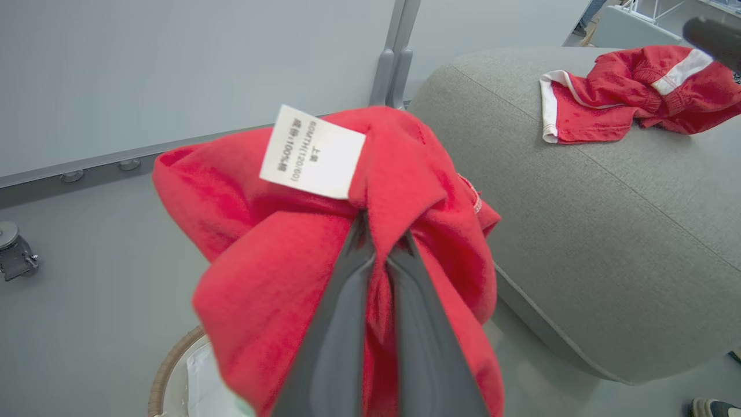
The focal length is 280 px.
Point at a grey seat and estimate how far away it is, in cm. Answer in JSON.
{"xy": [616, 238], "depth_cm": 32.7}
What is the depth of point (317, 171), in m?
0.099
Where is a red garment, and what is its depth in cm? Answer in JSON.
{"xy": [660, 84], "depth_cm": 33.6}
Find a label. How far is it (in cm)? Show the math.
Pixel: (312, 154)
Edges: (269, 141), (356, 165)
Span in the image = √((356 − 269)² + (165 − 141)²) = 90 px
Physical span ≈ 3.1 cm
Distance from the camera = focal length × physical span ÷ span in the image = 280 × 3.1 ÷ 90 = 9.6 cm
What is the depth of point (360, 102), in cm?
75.4
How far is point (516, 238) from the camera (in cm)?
41.6
